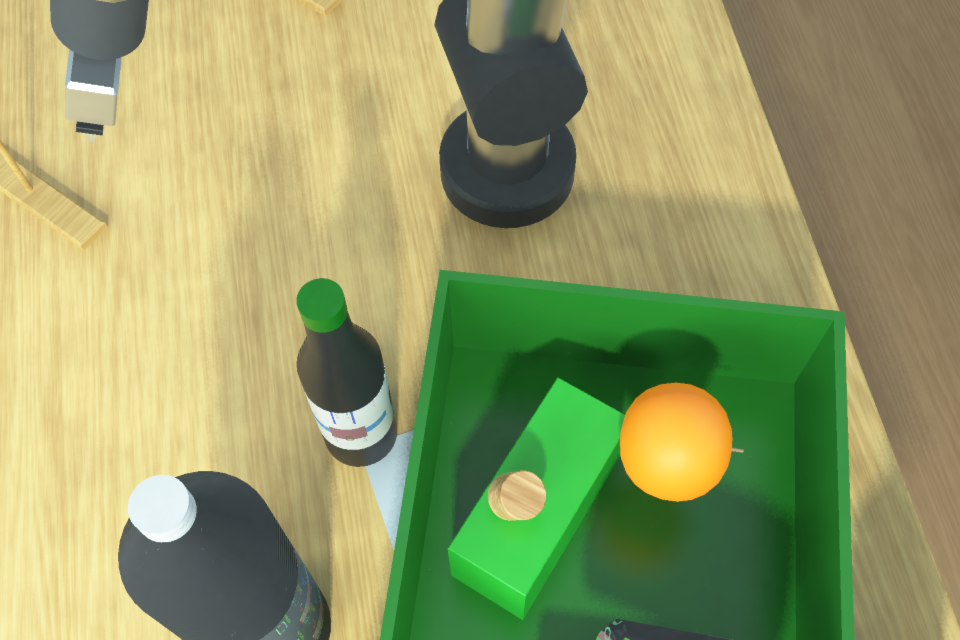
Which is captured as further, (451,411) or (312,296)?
(451,411)

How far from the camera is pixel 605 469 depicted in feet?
2.65

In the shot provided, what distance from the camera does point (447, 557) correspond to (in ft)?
2.73

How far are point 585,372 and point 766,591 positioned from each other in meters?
0.22

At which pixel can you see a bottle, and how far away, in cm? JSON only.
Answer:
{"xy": [216, 563], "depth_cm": 56.9}

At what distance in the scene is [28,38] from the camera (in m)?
1.07

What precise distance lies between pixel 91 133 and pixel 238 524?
282 millimetres

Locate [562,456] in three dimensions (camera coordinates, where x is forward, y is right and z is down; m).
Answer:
(0.784, 0.060, 0.099)

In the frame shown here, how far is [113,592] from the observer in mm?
827

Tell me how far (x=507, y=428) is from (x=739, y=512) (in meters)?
0.19

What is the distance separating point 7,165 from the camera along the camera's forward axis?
99.2 centimetres

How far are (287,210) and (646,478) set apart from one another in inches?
16.82

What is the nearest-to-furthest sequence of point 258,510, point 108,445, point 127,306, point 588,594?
1. point 258,510
2. point 588,594
3. point 108,445
4. point 127,306

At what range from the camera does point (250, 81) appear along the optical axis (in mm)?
1048

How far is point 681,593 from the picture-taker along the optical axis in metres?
0.82

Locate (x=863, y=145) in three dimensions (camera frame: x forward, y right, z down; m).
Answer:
(1.984, 0.703, -0.320)

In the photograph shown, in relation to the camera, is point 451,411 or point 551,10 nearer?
point 551,10

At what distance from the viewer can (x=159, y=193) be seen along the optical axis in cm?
99.0

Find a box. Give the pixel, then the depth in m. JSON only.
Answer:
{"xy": [571, 481], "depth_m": 0.775}
